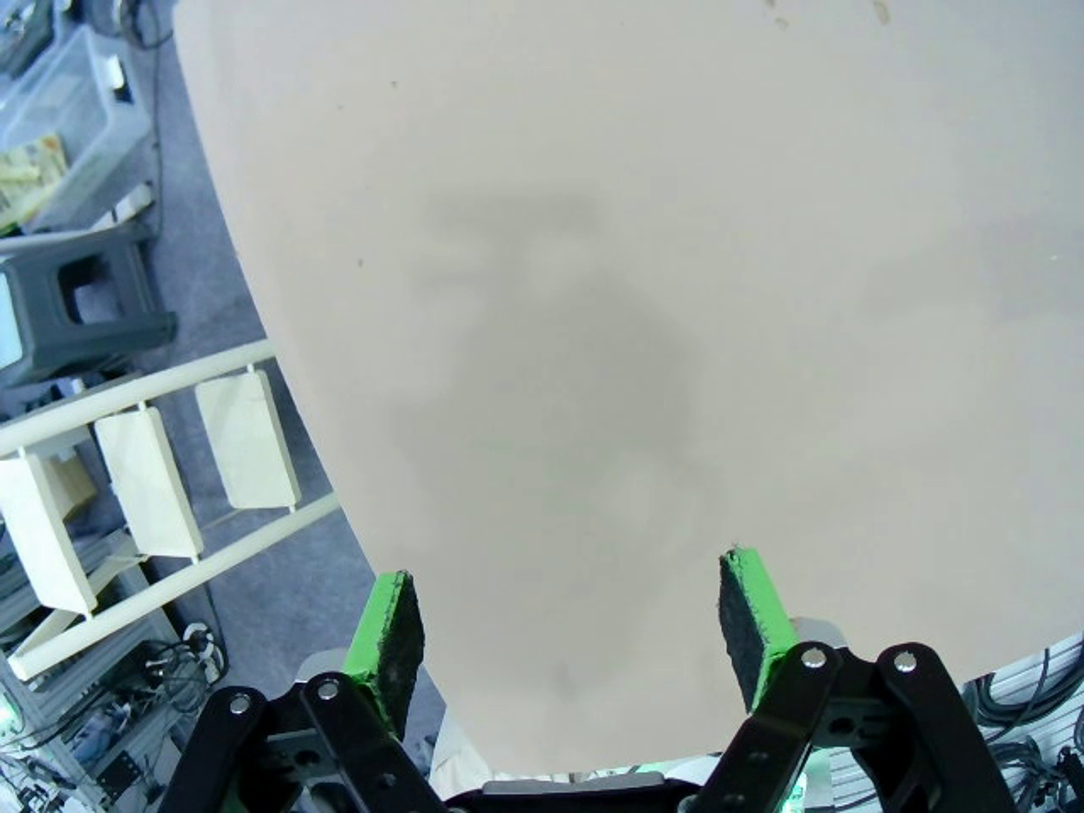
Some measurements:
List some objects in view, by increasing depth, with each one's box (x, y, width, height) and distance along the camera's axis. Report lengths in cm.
- gray plastic step stool: [0, 222, 176, 164], 101.4 cm
- clear plastic storage bin: [0, 27, 151, 205], 113.2 cm
- black cable bundle: [146, 642, 64, 74], 157.2 cm

